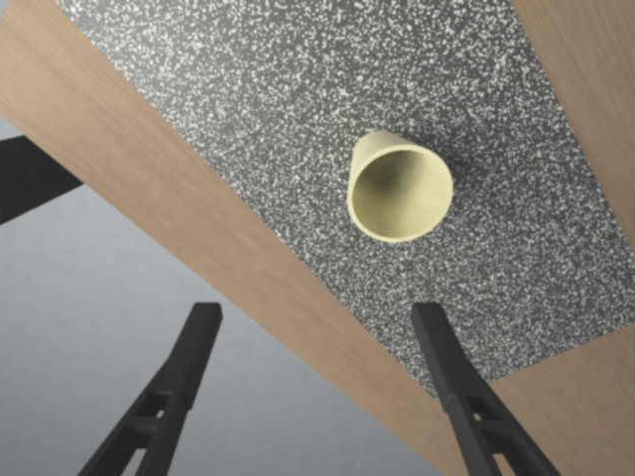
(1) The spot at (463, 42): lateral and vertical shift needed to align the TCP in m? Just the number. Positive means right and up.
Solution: (0.126, 0.084)
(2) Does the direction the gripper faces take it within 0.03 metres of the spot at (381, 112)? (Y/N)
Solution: N
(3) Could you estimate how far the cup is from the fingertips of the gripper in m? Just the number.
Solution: 0.225
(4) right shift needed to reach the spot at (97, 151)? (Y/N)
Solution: N
